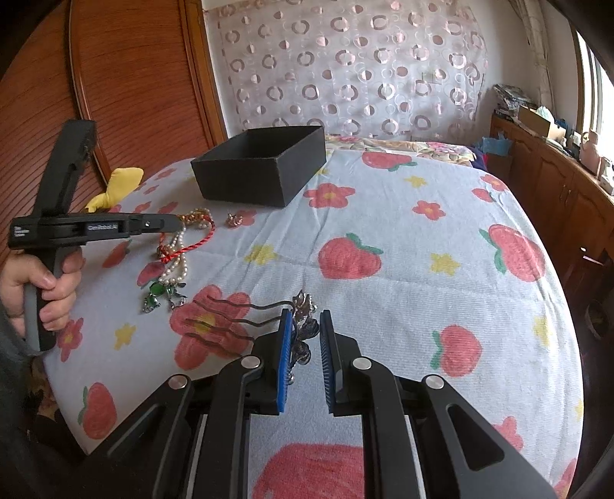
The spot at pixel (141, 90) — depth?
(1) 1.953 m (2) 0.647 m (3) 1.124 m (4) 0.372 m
2

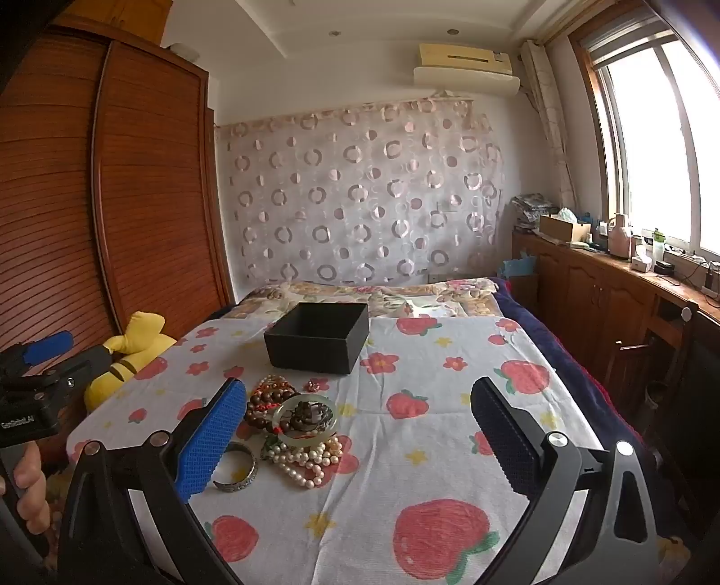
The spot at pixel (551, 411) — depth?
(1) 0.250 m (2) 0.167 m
1

